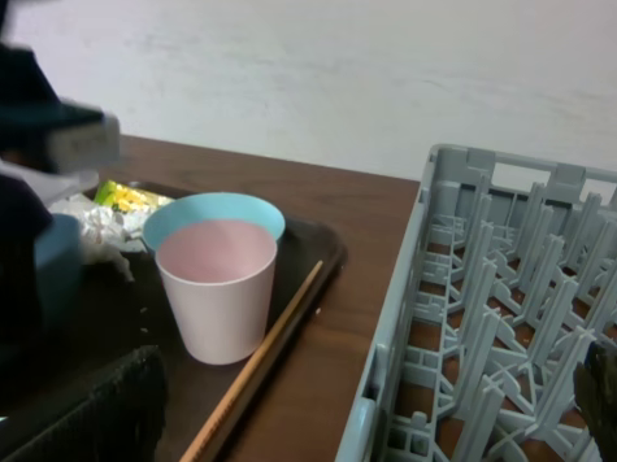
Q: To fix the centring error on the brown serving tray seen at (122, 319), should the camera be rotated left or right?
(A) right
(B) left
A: B
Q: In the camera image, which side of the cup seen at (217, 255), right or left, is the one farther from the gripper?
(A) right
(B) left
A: B
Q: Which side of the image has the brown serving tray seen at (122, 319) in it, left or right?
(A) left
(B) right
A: A
